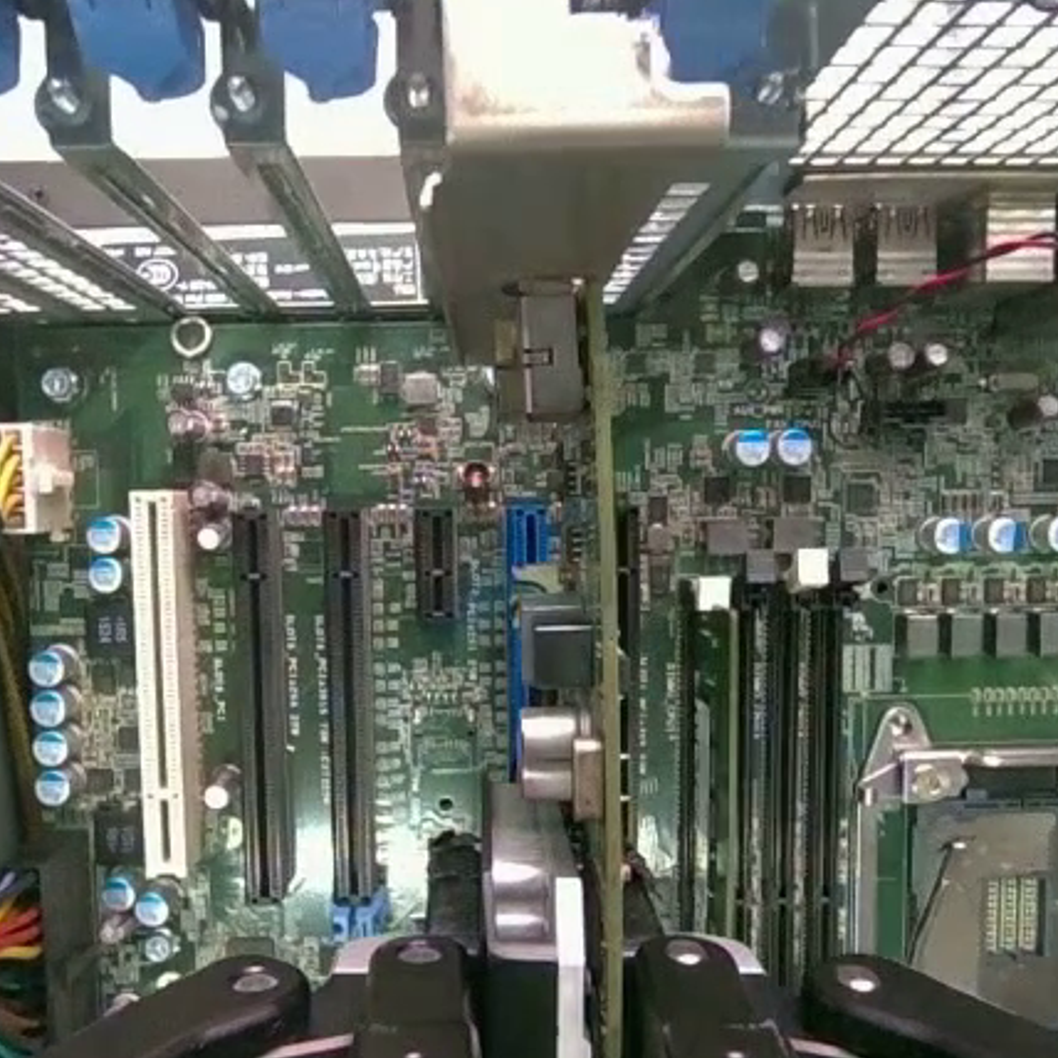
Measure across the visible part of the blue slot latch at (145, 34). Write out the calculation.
Physical size ~ 1.3 cm
Edge pixels: (77, 34), (203, 34)
Size in the image = 203 - 77 = 126 px
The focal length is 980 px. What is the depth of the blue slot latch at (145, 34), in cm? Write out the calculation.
Depth = focal length * physical size / size in the image = 980 * 1.3 / 126 = 10.1 cm
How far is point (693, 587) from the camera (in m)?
0.210
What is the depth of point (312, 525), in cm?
22.3
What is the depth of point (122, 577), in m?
0.215
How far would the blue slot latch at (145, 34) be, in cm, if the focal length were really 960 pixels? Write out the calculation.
Depth = focal length * physical size / size in the image = 960 * 1.3 / 126 = 9.9 cm
